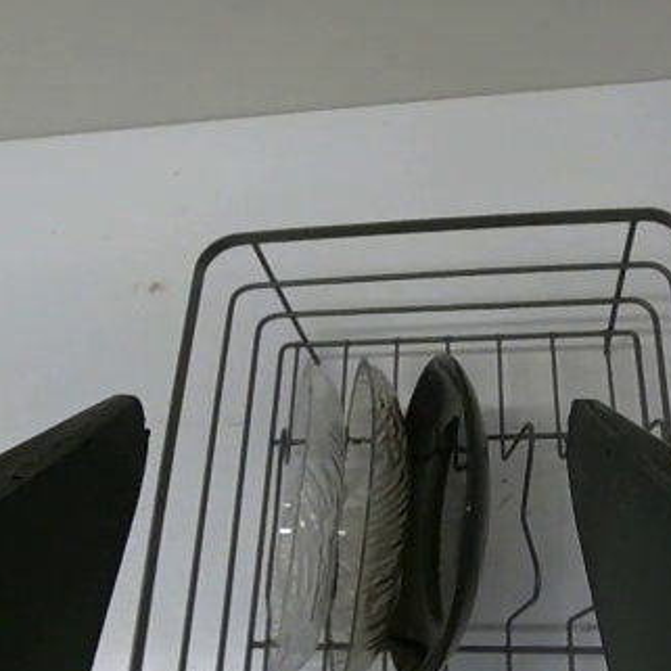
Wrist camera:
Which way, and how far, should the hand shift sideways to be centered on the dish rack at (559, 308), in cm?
11 cm right

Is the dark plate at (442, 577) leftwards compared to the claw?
nope

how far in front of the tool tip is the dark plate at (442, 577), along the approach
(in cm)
5 cm

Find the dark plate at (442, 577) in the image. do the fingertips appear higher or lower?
higher

